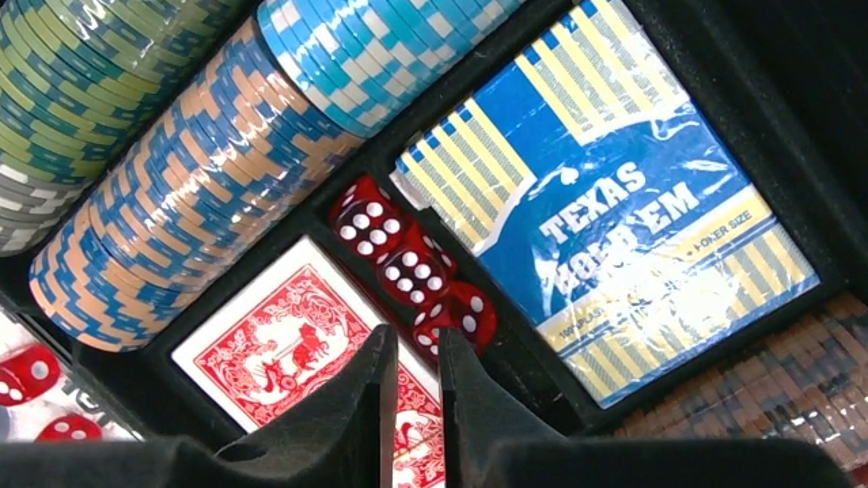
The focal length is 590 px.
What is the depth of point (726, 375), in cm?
15.4
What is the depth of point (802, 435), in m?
0.140
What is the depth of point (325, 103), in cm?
12.9
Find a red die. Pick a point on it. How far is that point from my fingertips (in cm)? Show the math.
Where the fingertips would meet: pixel (421, 337), depth ≈ 14.9 cm
Red die: pixel (21, 375), depth ≈ 21.1 cm
Forward = object depth − fingertip depth = 21.1 − 14.9 = 6.2 cm
Right of the fingertips ≈ -14.7 cm
Down from the fingertips ≈ 2.2 cm
Straight-line distance = √(forward² + right² + down²) = √(6.2² + (-14.7)² + 2.2²) = 16.1 cm
